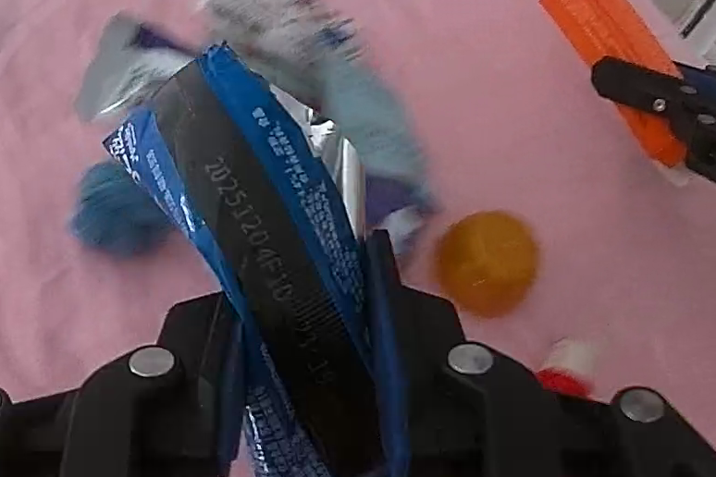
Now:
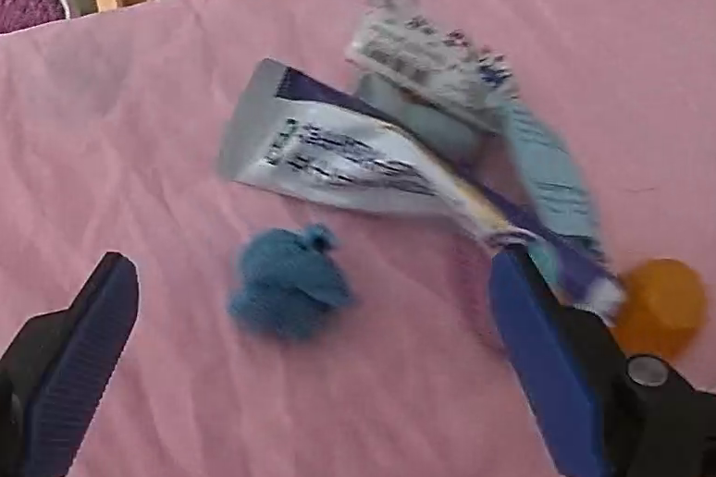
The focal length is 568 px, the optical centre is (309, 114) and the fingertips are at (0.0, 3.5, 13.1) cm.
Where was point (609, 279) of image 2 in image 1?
[410, 211]
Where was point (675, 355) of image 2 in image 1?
[502, 313]
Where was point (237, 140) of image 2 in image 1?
[94, 85]
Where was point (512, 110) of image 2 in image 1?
[344, 64]
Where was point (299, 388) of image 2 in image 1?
[127, 299]
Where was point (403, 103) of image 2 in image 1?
[242, 54]
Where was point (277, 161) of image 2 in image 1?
[125, 103]
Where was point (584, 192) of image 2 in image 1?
[405, 140]
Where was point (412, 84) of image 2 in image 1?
[250, 37]
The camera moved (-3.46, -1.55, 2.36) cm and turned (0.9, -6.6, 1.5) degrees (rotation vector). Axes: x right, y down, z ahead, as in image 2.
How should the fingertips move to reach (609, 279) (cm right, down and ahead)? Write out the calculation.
Match in image 1: (410, 211)
Lens distortion: too large to triangulate
Depth by eye ≈ 13.4 cm
Right of the camera ≈ 8.1 cm
Down from the camera ≈ 4.5 cm
Offset = (right, down, depth) − fingertips = (8.1, 4.5, 13.4) − (0.0, 3.5, 13.1) = (8.1, 1.0, 0.3) cm
Between the fingers? no
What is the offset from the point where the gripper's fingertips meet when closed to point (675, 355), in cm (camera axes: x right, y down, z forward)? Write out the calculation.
Match in image 1: (502, 313)
Lens distortion: too large to triangulate
Depth by eye ≈ 16.1 cm
Right of the camera ≈ 13.3 cm
Down from the camera ≈ 8.8 cm
Offset = (right, down, depth) − fingertips = (13.3, 8.8, 16.1) − (0.0, 3.5, 13.1) = (13.3, 5.3, 3.0) cm
Between the fingers? no
